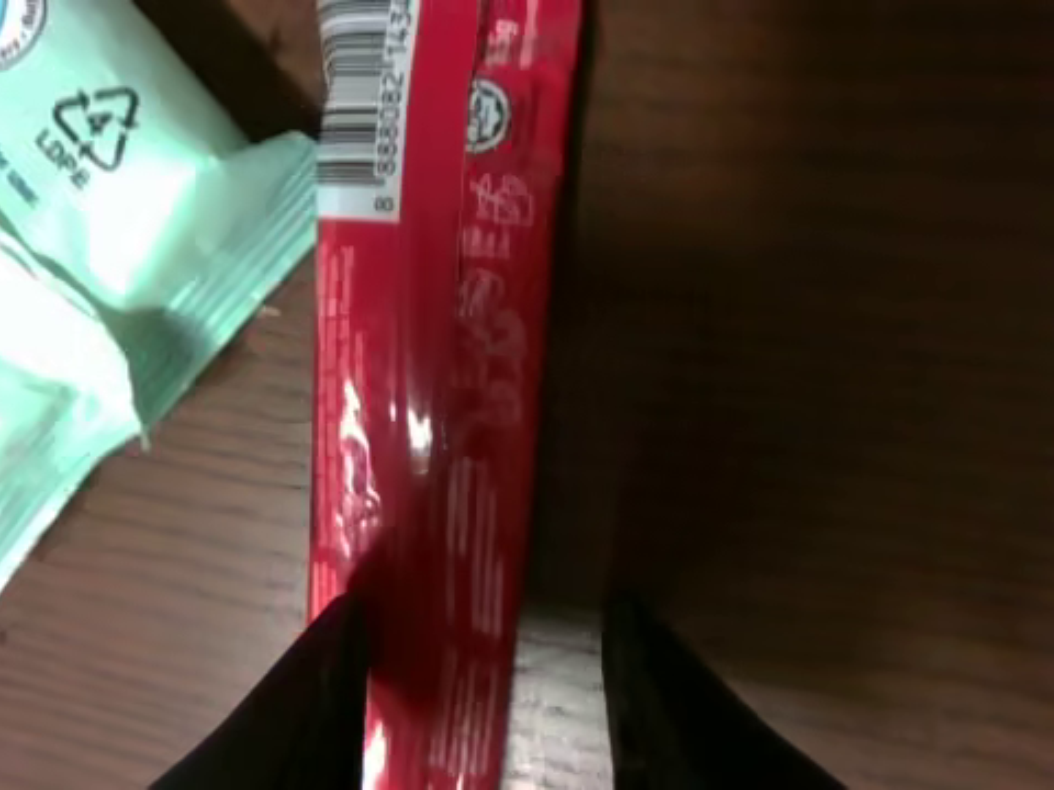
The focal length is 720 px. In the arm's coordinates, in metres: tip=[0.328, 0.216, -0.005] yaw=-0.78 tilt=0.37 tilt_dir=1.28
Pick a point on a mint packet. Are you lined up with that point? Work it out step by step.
Mint packet: pixel (40, 238)
Spot straight below the gripper: (468, 652)
Error right in the picture ~ -0.048 m
Error up in the picture ~ 0.053 m
Picture right, in the arm's axes = (cos(yaw), sin(yaw)) = (cos(-0.78), sin(-0.78)) = (0.711, -0.703)
Picture up, in the arm's axes = (-sin(yaw), cos(yaw)) = (0.703, 0.711)
Move = error right * picture right + error up * picture up = -0.048 * (0.711, -0.703) + 0.053 * (0.703, 0.711) = (0.003, 0.071) m
Target = tip + move = (0.328, 0.216) + (0.003, 0.071) = (0.331, 0.287) m
Length of the move = sqrt(0.003**2 + 0.071**2) = 0.071 m
Lined up (within 0.02 m)? 0.071 >= 0.02, so no
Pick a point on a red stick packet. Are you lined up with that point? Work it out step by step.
Red stick packet: pixel (449, 73)
Spot straight below the gripper: (468, 652)
Error right in the picture ~ -0.002 m
Error up in the picture ~ 0.071 m
Picture right, in the arm's axes = (cos(yaw), sin(yaw)) = (cos(-0.78), sin(-0.78)) = (0.711, -0.703)
Picture up, in the arm's axes = (-sin(yaw), cos(yaw)) = (0.703, 0.711)
Move = error right * picture right + error up * picture up = -0.002 * (0.711, -0.703) + 0.071 * (0.703, 0.711) = (0.048, 0.052) m
Target = tip + move = (0.328, 0.216) + (0.048, 0.052) = (0.376, 0.268) m
Length of the move = sqrt(0.048**2 + 0.052**2) = 0.071 m
Lined up (within 0.02 m)? 0.071 >= 0.02, so no
